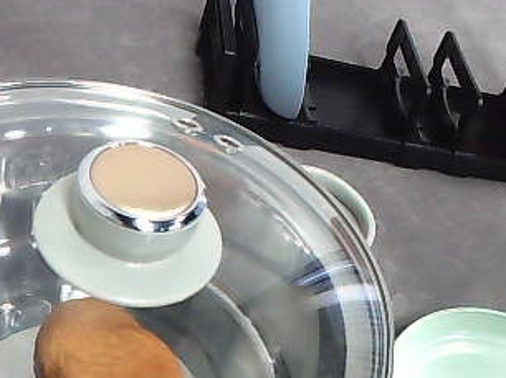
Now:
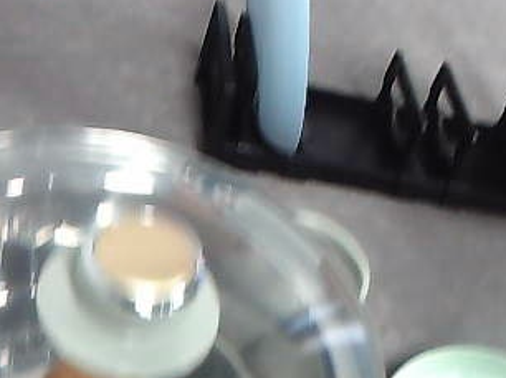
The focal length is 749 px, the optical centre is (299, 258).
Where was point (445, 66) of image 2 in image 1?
[449, 35]
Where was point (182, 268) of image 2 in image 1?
[182, 199]
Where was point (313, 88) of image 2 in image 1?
[314, 57]
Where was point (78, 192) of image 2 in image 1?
[77, 138]
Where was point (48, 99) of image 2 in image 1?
[48, 68]
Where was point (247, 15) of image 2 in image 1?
out of view
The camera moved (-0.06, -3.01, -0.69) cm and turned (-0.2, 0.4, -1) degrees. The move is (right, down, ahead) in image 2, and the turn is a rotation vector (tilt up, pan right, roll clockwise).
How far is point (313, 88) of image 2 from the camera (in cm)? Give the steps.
Match in image 1: (314, 57)
Lens distortion: small
Without the rotation = (314, 57) rotated by (0.2, -0.4, 1) degrees = (312, 54)
Disparity in y = 54 - 88 = -34 px
Pixels from centre = 54 - 258 = -204 px
Depth = (focal length · move down - pixels from centre · move ahead) / disparity = (749 · (-3.01) - (-204) · (-0.69)) / (-34) = (-2254.49 - 140.76) / (-34) = -2395.25 / (-34) = 70.4 cm
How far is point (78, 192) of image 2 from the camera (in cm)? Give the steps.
Match in image 1: (77, 138)
Lens distortion: small
Without the rotation = (77, 138) rotated by (0.2, -0.4, 1) degrees = (73, 131)
Disparity in y = 131 - 192 = -61 px
Pixels from centre = 131 - 258 = -127 px
Depth = (focal length · move down - pixels from centre · move ahead) / disparity = (749 · (-3.01) - (-127) · (-0.69)) / (-61) = (-2254.49 - 87.63) / (-61) = -2342.12 / (-61) = 38.4 cm
